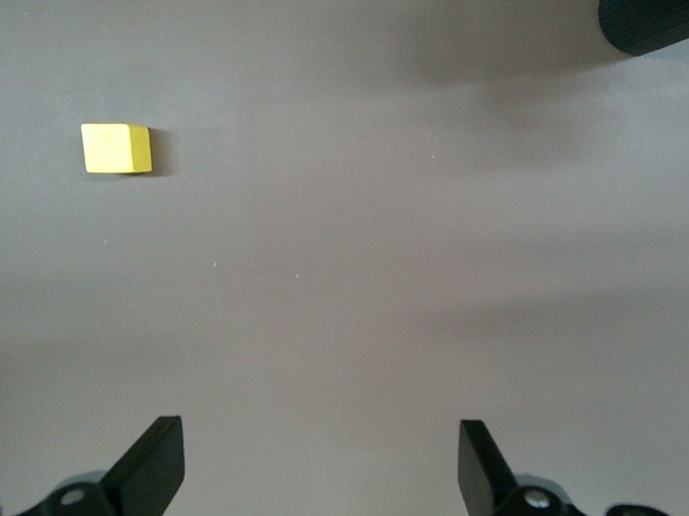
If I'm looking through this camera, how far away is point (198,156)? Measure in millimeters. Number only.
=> 535
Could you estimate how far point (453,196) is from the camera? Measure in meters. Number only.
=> 0.536
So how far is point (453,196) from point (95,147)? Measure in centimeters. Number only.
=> 38.6
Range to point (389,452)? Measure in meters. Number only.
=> 0.600
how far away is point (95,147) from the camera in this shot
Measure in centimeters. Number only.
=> 48.5
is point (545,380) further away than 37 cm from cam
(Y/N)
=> Y
